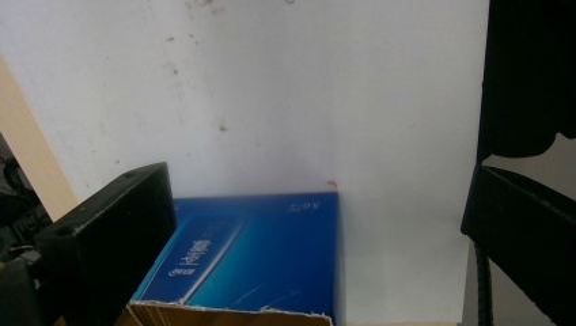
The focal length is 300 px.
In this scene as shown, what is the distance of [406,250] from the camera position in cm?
35.3

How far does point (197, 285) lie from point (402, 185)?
22.6 centimetres

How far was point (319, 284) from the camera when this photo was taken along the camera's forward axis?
214 mm

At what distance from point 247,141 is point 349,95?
120 millimetres

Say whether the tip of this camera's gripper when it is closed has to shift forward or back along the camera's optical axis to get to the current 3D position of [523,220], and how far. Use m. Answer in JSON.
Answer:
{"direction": "back", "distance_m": 0.042}

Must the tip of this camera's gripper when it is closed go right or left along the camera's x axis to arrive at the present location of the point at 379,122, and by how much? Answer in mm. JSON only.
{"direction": "right", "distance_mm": 82}

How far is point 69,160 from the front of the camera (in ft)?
1.258

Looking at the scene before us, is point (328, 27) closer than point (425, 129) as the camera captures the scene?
Yes

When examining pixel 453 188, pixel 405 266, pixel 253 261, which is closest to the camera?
pixel 253 261

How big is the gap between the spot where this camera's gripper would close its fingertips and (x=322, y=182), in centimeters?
22.3

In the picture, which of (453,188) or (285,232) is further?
(453,188)

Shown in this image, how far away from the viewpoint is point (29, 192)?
1.350m

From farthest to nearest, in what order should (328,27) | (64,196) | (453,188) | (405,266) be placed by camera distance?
(64,196) > (405,266) > (453,188) > (328,27)

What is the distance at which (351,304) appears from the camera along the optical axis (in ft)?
1.333

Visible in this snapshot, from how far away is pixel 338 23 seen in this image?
26.5cm

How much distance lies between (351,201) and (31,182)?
0.448m

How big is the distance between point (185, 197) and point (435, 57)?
1.044ft

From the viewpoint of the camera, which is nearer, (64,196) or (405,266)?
(405,266)

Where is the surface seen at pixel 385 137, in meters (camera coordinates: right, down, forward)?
(0.099, -0.026, 0.301)

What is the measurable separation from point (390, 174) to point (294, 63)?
154 mm

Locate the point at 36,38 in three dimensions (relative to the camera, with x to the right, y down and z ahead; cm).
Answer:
(-27.5, -13.6, 31.9)

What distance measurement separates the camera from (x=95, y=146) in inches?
14.45

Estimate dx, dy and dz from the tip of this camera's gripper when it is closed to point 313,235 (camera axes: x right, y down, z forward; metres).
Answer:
(0.013, 0.059, 0.156)

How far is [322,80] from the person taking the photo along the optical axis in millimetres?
288

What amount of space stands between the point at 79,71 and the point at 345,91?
294 mm

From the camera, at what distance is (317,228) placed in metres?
0.277

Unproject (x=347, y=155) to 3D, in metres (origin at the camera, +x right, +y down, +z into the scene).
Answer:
(0.063, -0.008, 0.316)
